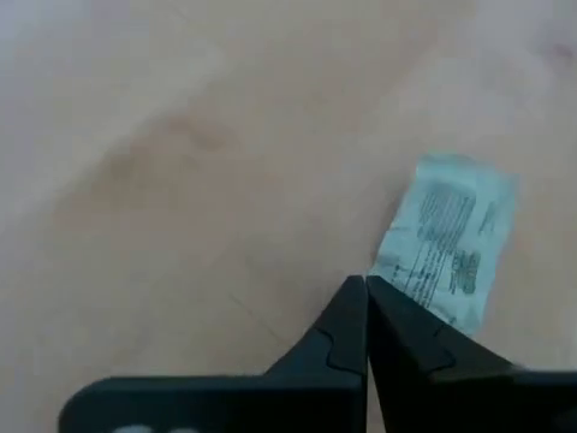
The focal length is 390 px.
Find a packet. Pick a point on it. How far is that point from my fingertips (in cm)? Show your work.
Where the fingertips would meet: at (361, 288), depth ≈ 11.0 cm
Packet: at (448, 235), depth ≈ 12.1 cm
Forward = object depth − fingertip depth = 12.1 − 11.0 = 1.1 cm
Right of the fingertips ≈ 2.8 cm
Down from the fingertips ≈ -1.5 cm
Straight-line distance = √(forward² + right² + down²) = √(1.1² + 2.8² + (-1.5)²) = 3.4 cm
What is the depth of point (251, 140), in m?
0.125
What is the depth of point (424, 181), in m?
0.127
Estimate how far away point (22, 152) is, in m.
0.111
